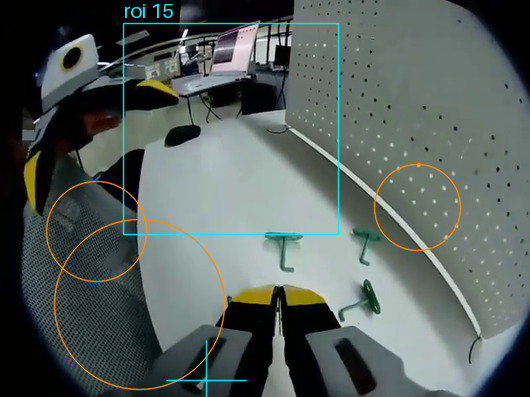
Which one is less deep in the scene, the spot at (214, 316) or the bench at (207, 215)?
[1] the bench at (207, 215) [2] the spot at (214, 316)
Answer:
[2] the spot at (214, 316)
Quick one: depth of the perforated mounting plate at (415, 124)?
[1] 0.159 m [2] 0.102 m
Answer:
[1] 0.159 m
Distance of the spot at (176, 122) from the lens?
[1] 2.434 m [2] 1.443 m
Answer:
[1] 2.434 m
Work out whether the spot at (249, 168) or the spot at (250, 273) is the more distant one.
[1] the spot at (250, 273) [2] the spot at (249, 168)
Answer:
[2] the spot at (249, 168)
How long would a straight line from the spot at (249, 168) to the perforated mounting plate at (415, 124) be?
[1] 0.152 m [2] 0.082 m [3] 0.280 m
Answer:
[3] 0.280 m
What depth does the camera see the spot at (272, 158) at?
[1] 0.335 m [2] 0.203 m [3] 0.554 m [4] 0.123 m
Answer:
[1] 0.335 m
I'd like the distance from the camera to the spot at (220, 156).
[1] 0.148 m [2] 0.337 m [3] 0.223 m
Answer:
[2] 0.337 m
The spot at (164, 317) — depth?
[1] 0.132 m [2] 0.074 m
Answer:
[1] 0.132 m
